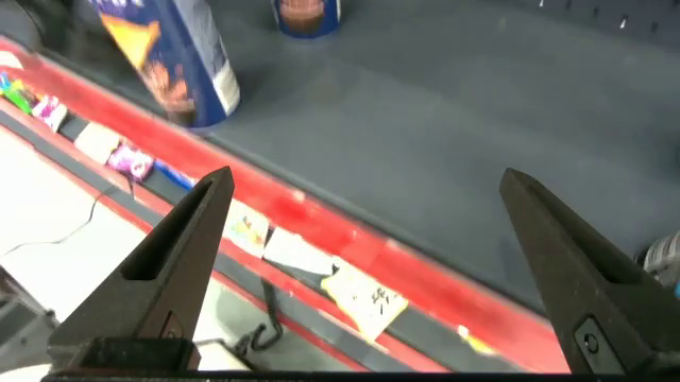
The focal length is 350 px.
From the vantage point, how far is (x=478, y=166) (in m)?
0.259

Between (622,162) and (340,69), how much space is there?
236mm

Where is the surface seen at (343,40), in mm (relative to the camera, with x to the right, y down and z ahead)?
(5, -148, 340)

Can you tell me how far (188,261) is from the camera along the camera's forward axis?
0.083 meters

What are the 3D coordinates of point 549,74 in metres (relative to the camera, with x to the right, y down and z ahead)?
(0.188, -0.105, 0.309)

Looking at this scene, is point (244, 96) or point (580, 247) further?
point (244, 96)

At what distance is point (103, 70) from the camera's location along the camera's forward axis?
1.102 feet

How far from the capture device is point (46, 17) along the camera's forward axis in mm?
384

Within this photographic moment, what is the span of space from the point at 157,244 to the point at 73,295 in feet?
4.762

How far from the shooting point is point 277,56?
0.333 metres

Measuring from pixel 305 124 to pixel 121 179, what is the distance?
2.237 ft

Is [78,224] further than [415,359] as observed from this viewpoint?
Yes

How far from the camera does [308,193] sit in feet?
0.825

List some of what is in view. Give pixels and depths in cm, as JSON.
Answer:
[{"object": "blue can", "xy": [169, 53], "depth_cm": 22.0}]

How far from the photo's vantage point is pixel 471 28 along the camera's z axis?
1.134 feet

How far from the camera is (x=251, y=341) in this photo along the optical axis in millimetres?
1021

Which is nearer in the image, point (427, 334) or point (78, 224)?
point (427, 334)

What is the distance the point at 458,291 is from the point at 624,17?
310 millimetres
